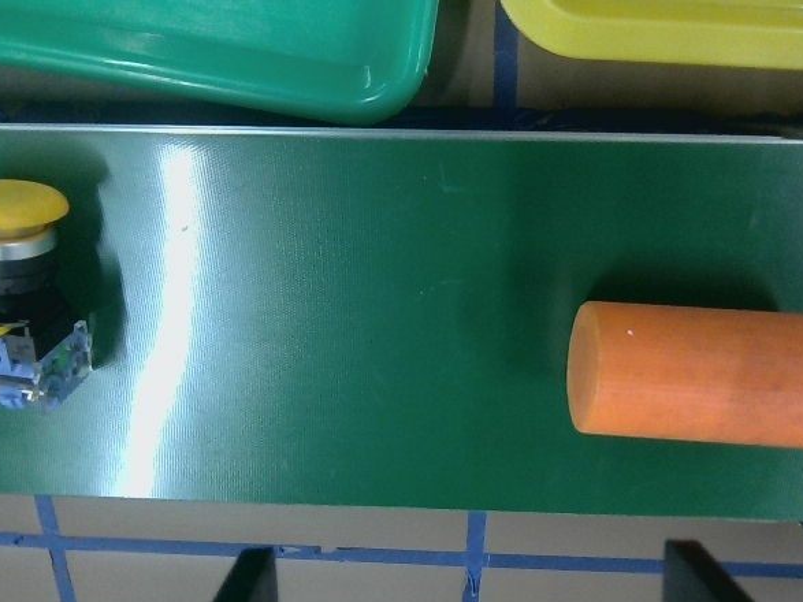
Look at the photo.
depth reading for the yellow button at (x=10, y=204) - 8.1 in
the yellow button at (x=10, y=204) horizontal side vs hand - Left
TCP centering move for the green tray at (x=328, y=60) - 2.0 in left, 6.2 in up
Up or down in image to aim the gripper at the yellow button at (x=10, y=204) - Up
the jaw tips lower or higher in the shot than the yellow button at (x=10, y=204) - Lower
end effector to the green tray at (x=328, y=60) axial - 4.8 in
